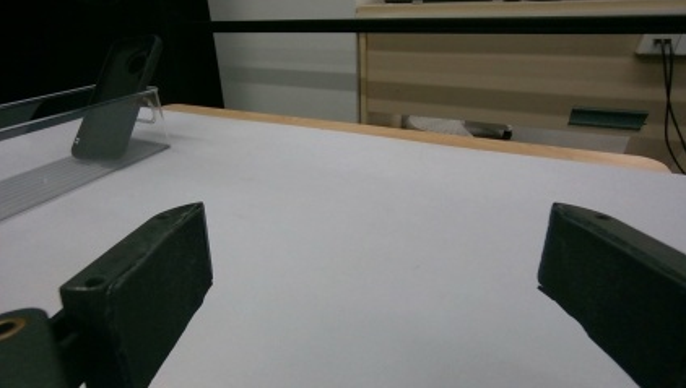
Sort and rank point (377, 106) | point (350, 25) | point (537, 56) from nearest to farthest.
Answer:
point (350, 25), point (537, 56), point (377, 106)

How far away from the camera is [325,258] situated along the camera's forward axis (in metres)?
0.245

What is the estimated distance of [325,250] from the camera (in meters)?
0.253

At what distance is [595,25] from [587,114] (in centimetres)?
46.4

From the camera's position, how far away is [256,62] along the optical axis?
165.5 cm

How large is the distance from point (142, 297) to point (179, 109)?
666 millimetres

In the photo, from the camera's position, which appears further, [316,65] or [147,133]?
[316,65]

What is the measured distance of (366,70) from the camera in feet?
4.892

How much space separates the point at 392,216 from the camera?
287mm

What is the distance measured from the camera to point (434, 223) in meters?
0.277

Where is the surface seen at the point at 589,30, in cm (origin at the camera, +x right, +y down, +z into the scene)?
(60.3, -40.2, 85.9)

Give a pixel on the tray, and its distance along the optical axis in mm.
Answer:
(56,171), 332 mm

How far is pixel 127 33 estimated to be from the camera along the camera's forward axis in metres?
1.150

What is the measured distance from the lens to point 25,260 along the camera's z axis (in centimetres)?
25.6

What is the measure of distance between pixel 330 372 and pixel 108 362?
130mm

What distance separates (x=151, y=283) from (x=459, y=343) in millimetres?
161

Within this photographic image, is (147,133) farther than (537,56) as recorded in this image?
No

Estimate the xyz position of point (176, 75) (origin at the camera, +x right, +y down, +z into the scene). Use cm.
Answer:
(-64.3, -45.8, 135.4)
